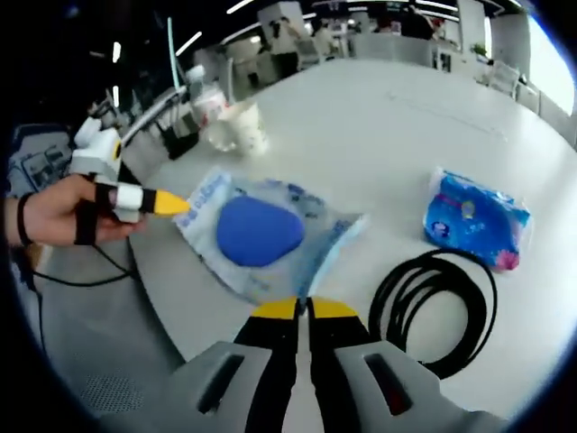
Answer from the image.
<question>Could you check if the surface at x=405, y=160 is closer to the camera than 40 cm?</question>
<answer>Yes</answer>
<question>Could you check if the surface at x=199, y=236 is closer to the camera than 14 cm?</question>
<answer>No</answer>
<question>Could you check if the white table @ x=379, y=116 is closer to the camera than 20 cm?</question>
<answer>No</answer>
